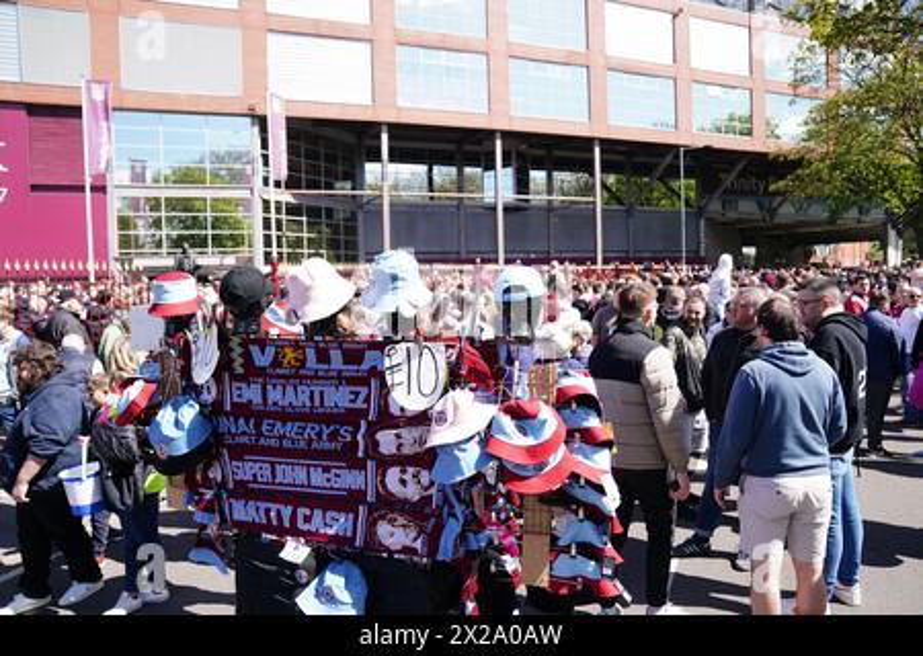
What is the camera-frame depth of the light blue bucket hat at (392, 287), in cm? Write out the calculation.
Edges: (361, 295), (431, 295)
True size across the line of sight ≈ 26.2 cm
Size in the image = 431 − 361 = 70 px
Focal length ≈ 810 px
Depth = focal length × true size / size in the image = 810 × 26.2 / 70 = 303.2 cm
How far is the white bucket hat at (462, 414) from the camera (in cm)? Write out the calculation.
Edges: (431, 411), (497, 411)
True size across the line of sight ≈ 22.7 cm
Size in the image = 497 − 431 = 66 px
Depth = focal length × true size / size in the image = 810 × 22.7 / 66 = 278.6 cm
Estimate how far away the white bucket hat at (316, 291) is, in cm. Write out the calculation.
Edges: (298, 320), (352, 283)
True size across the line of sight ≈ 26.1 cm
Size in the image = √((352 − 298)² + (320 − 283)²) = 65 px
Depth = focal length × true size / size in the image = 810 × 26.1 / 65 = 325.2 cm
